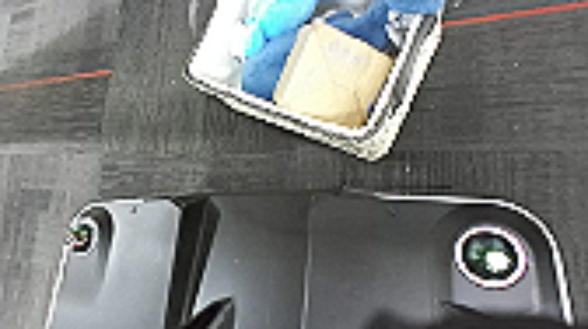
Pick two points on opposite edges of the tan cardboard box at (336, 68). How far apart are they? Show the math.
True size ≈ 12.5 cm
Edge pixels: (316, 117), (349, 40)
Size in pixels = √((349 - 316)² + (117 - 40)²) = 84 px
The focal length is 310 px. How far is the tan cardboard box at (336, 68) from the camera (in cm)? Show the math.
Depth = focal length × true size / size in pixels = 310 × 12.5 / 84 = 46.1 cm
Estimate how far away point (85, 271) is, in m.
0.459
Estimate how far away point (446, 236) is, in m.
0.297
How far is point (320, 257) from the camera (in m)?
0.346
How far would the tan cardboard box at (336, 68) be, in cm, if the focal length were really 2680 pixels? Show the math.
Depth = focal length × true size / size in pixels = 2680 × 12.5 / 84 = 398.8 cm
